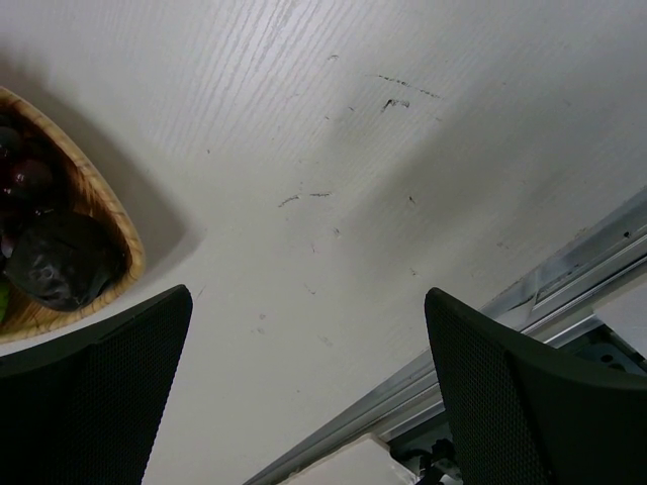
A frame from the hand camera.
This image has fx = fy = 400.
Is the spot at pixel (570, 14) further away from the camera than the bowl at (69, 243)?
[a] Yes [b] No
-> b
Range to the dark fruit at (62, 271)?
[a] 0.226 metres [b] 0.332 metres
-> a
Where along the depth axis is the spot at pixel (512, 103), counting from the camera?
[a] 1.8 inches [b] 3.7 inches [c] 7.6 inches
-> c
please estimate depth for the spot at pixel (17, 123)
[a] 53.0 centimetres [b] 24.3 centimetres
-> b
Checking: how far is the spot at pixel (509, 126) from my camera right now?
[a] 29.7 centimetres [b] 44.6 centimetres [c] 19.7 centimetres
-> c
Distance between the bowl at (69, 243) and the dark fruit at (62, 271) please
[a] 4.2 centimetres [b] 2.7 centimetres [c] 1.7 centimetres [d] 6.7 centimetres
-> c
